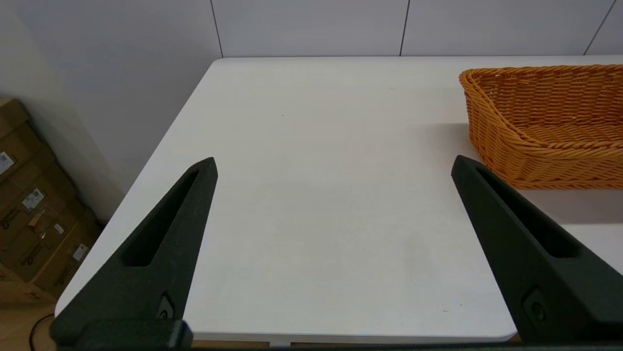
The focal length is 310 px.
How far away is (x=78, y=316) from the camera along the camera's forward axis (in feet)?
0.203

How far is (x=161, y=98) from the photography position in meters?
0.745

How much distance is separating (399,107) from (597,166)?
278 mm

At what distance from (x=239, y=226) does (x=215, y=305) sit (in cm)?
9.1

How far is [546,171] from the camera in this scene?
349mm

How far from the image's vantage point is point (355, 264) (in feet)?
1.032

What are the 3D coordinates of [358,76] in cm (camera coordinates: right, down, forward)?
(8.3, -20.3, 61.8)

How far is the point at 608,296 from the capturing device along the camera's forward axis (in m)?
0.066

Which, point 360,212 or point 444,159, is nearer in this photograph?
point 360,212

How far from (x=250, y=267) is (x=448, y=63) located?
59.3 cm

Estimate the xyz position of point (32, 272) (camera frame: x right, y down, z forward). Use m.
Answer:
(-0.776, 0.254, 0.850)

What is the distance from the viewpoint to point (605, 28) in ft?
2.116

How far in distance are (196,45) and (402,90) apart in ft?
1.434

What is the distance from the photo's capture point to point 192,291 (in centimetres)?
29.3

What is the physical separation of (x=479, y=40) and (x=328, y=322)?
66.5cm

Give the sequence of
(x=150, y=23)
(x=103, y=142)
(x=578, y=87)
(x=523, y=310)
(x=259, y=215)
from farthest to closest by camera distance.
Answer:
1. (x=103, y=142)
2. (x=150, y=23)
3. (x=578, y=87)
4. (x=259, y=215)
5. (x=523, y=310)

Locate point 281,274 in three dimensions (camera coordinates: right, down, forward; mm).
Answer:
(-34, 92, 306)

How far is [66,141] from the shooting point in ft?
2.761

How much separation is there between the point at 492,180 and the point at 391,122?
411 mm

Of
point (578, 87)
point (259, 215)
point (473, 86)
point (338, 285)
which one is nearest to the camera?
point (338, 285)

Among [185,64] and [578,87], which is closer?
[578,87]

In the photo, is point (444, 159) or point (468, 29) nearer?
point (444, 159)

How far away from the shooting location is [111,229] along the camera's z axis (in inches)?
13.39
